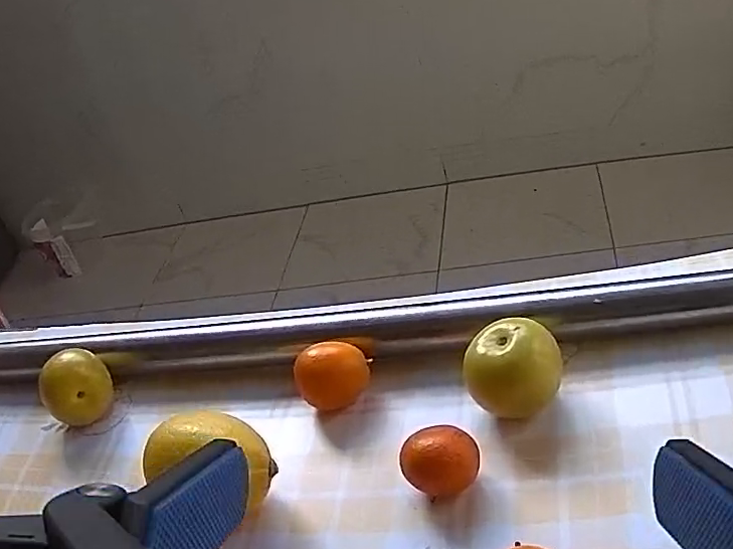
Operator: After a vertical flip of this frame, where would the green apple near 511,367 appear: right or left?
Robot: Right.
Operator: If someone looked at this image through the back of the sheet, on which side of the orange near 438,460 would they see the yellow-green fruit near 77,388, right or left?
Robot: Right.
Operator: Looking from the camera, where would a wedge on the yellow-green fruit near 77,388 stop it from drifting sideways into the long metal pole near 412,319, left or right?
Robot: Right.
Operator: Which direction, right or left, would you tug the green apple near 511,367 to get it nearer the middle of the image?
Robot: Left.
